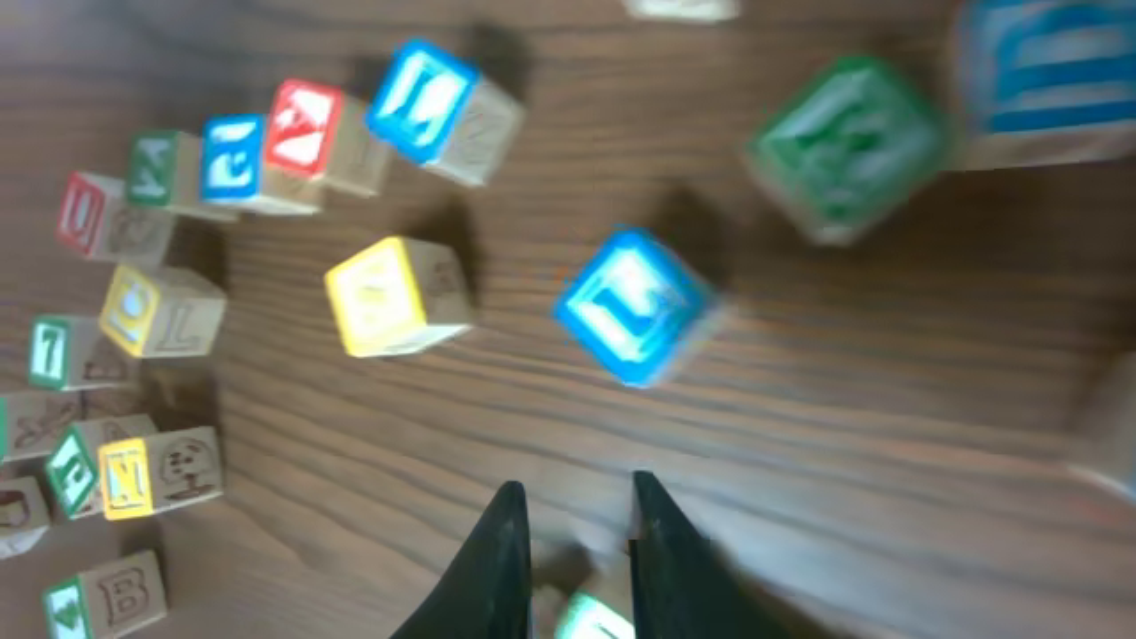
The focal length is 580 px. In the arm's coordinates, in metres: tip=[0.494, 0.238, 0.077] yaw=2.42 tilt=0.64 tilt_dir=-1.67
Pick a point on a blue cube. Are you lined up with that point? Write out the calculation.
Blue cube: pixel (632, 304)
Spot straight below the gripper: (675, 456)
Error right in the picture ≈ -0.003 m
Error up in the picture ≈ 0.043 m
Picture right, in the arm's axes = (cos(yaw), sin(yaw)) = (cos(2.42), sin(2.42)) = (-0.751, 0.661)
Picture up, in the arm's axes = (-sin(yaw), cos(yaw)) = (-0.661, -0.751)
Move = error right × picture right + error up × picture up = -0.003 × (-0.751, 0.661) + 0.043 × (-0.661, -0.751) = (-0.026, -0.034) m
Target = tip + move = (0.494, 0.238) + (-0.026, -0.034) = (0.468, 0.204) m
Distance to move = √((-0.026)² + (-0.034)²) = 0.043 m
Lined up (within 0.02 m)? 0.043 ≥ 0.02, so no
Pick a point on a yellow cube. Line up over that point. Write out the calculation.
Yellow cube: pixel (400, 295)
Spot straight below the gripper: (675, 456)
Error right in the picture ≈ -0.075 m
Error up in the picture ≈ 0.047 m
Picture right, in the arm's axes = (cos(yaw), sin(yaw)) = (cos(2.42), sin(2.42)) = (-0.751, 0.661)
Picture up, in the arm's axes = (-sin(yaw), cos(yaw)) = (-0.661, -0.751)
Move = error right × picture right + error up × picture up = -0.075 × (-0.751, 0.661) + 0.047 × (-0.661, -0.751) = (0.025, -0.085) m
Target = tip + move = (0.494, 0.238) + (0.025, -0.085) = (0.519, 0.153) m
Distance to move = √(0.025² + (-0.085)²) = 0.089 m
Lined up already (within 0.02 m)? 0.089 ≥ 0.02, so no
